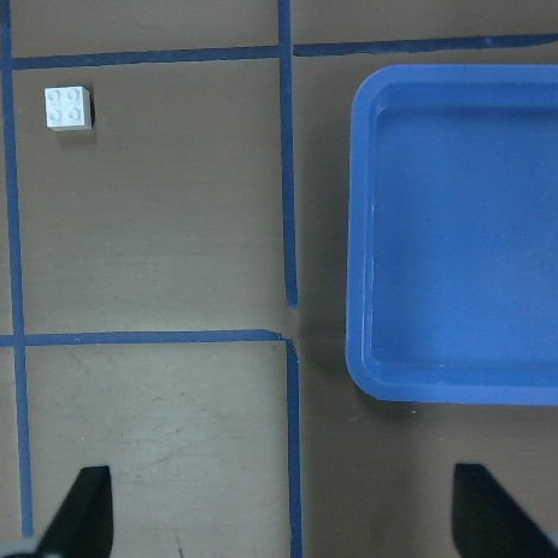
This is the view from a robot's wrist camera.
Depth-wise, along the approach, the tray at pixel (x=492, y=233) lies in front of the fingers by 31 centimetres.
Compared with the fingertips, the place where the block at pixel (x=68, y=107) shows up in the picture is higher.
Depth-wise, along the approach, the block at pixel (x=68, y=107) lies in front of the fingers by 32 centimetres.
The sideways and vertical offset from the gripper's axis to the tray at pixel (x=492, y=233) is 20 centimetres to the right and 6 centimetres up.
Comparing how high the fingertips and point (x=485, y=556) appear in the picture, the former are higher.
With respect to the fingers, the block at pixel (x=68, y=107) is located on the left.
